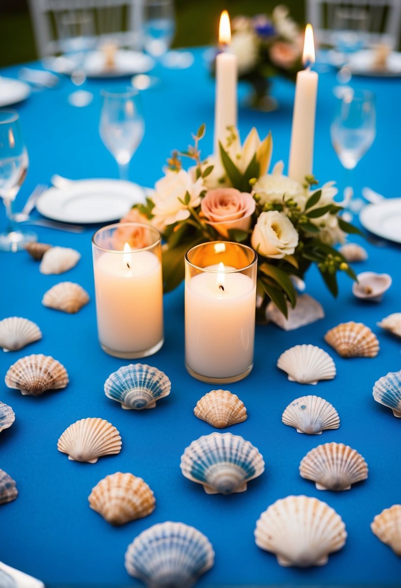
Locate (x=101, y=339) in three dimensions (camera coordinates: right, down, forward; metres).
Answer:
(-0.17, 0.08, 1.03)

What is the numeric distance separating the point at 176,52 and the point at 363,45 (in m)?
0.87

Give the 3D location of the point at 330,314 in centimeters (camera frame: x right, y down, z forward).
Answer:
(25, 4, 115)

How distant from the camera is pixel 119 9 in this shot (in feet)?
11.8

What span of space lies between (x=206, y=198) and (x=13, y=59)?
17.4 feet

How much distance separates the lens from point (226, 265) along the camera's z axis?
3.21 feet

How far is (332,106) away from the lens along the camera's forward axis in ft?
7.32

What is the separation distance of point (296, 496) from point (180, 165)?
24.2 inches

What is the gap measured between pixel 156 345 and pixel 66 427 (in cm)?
23

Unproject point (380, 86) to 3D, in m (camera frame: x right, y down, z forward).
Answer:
(0.72, -0.83, 2.41)

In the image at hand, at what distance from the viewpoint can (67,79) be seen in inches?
98.6

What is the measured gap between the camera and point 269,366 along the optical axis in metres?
1.01

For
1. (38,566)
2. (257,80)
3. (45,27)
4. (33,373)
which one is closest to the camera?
(38,566)

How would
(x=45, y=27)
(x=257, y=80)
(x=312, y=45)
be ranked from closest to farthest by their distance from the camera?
(x=312, y=45)
(x=257, y=80)
(x=45, y=27)

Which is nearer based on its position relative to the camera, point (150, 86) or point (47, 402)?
point (47, 402)

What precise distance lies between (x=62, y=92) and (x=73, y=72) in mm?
133

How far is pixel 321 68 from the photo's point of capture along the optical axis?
2605mm

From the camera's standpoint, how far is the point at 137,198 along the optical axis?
1532 millimetres

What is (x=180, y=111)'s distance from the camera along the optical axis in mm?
2184

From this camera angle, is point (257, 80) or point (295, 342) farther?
point (257, 80)

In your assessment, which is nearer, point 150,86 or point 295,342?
point 295,342

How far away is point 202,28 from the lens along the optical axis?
679cm

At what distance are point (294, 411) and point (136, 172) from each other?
42.2 inches
